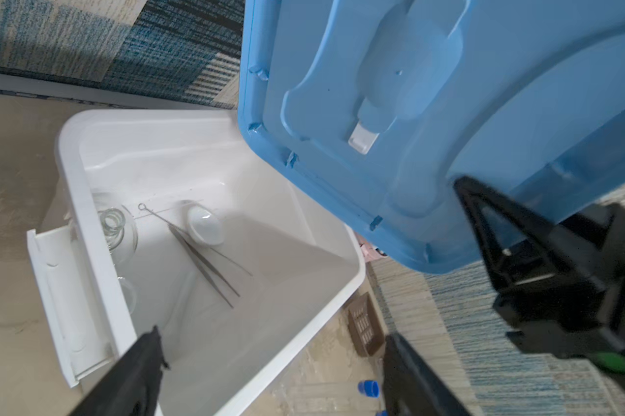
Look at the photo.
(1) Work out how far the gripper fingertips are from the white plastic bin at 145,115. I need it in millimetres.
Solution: 238
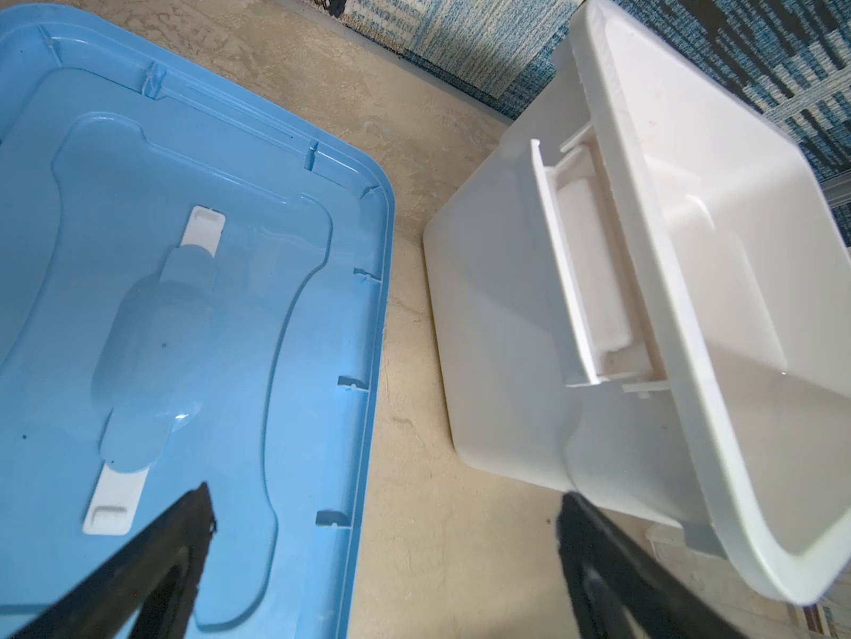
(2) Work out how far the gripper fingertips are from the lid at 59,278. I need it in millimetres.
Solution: 195
